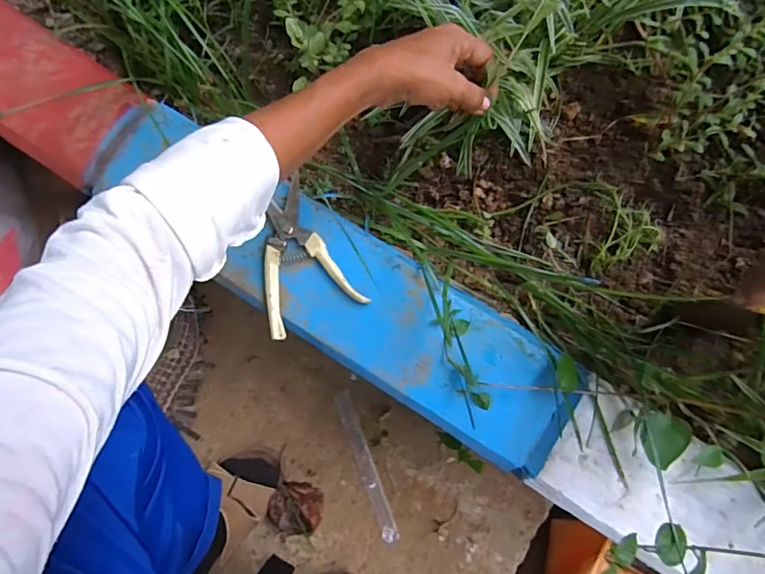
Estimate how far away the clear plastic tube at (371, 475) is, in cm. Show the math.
Edges: (340, 392), (392, 542)
Physical size ≈ 23.3 cm
Size in pixels = √((392 − 340)² + (542 − 392)²) = 159 px
Focal length ≈ 480 px
Depth = focal length × physical size / size in pixels = 480 × 23.3 / 159 = 70.3 cm
